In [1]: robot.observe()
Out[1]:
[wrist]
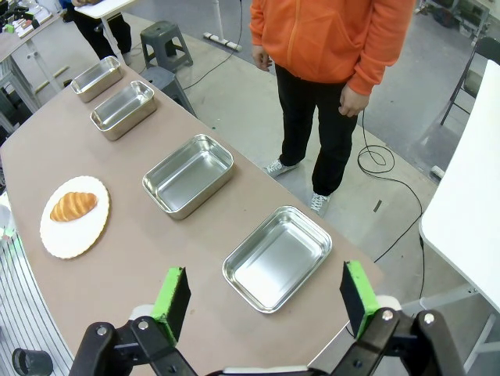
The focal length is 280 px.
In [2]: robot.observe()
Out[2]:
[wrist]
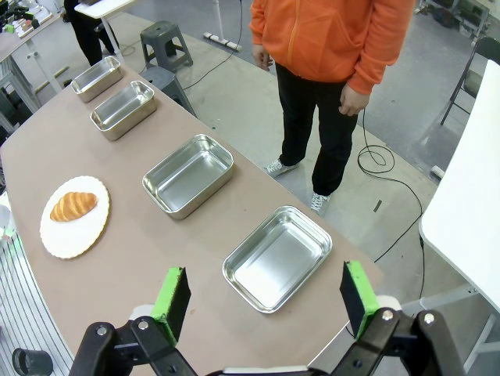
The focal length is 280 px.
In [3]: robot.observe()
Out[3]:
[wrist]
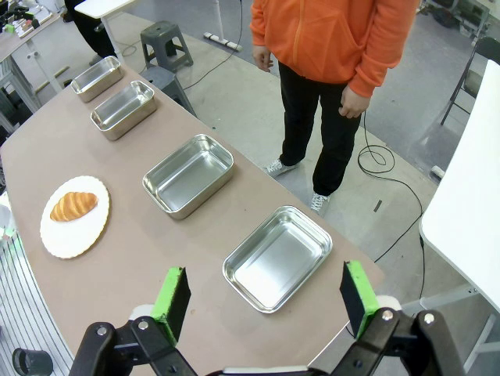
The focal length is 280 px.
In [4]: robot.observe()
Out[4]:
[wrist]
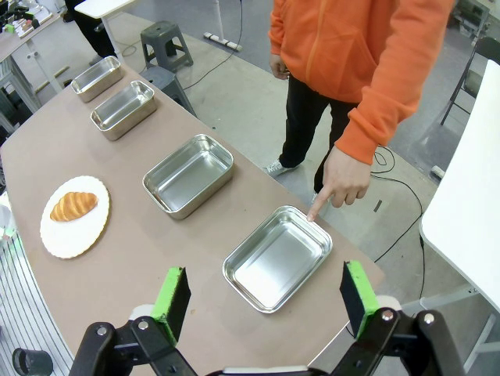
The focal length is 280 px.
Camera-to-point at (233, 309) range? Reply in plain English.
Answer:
Depth: 1.6 ft.
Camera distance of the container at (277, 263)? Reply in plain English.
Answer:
I'd say 1.7 ft.
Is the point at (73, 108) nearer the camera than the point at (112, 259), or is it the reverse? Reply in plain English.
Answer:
It's the point at (112, 259).
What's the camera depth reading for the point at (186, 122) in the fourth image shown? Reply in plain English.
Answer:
2.4 ft.
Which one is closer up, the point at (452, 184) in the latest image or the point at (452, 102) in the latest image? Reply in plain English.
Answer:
The point at (452, 184) in the latest image is closer.
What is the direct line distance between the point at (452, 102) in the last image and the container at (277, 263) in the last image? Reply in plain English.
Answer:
I'd say 6.7 ft.
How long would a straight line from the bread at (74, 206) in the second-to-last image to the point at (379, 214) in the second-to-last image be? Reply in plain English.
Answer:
approx 4.9 ft
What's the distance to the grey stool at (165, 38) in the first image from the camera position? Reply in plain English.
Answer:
The grey stool at (165, 38) in the first image sits about 6.4 ft away.
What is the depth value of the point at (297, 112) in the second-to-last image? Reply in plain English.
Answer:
The camera is 4.0 ft from the point at (297, 112) in the second-to-last image.
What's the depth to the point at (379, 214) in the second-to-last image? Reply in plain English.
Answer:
It's roughly 5.0 ft from the lens.
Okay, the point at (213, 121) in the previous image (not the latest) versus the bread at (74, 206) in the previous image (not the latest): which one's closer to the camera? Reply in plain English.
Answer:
The bread at (74, 206) in the previous image (not the latest), I think.
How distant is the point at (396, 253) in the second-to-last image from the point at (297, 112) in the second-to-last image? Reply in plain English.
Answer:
I'd say 3.1 ft.
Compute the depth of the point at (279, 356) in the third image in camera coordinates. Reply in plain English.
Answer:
1.5 ft or so.
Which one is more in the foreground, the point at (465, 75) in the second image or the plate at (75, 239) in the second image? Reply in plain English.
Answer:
The plate at (75, 239) in the second image is closer to the camera.
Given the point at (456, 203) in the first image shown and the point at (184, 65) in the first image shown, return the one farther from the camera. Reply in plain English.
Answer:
That would be the point at (184, 65) in the first image shown.
